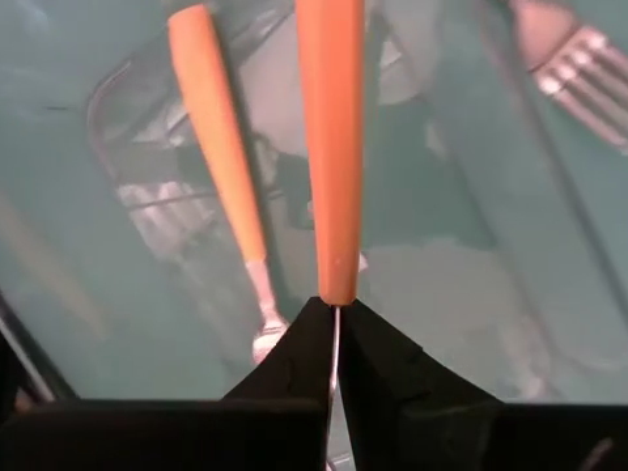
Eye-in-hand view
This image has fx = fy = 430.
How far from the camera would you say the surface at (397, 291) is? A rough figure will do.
0.21 m.
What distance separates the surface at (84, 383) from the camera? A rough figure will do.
0.25 m.
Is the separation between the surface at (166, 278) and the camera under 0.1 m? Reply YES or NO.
NO.
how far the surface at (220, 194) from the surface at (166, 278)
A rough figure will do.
0.06 m.
